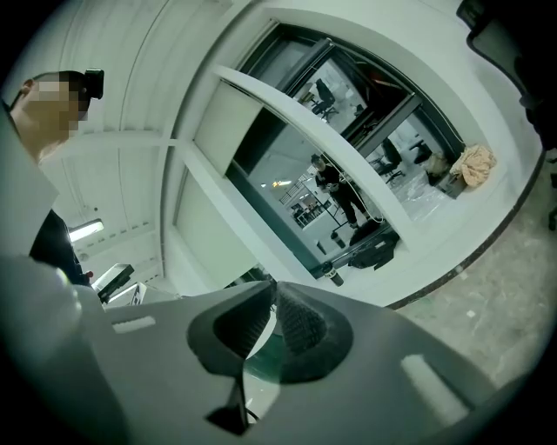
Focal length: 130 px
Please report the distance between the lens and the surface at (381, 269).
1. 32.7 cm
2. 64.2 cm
2. 64.2 cm
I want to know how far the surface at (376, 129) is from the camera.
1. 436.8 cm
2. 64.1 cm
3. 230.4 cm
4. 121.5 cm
2. 64.1 cm
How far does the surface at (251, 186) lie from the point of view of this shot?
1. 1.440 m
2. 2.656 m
1. 1.440 m
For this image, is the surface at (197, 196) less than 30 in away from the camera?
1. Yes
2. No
2. No
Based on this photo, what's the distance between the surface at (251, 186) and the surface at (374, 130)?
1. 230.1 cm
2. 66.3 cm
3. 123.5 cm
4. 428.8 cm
3. 123.5 cm
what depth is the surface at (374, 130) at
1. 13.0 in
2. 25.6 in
2. 25.6 in
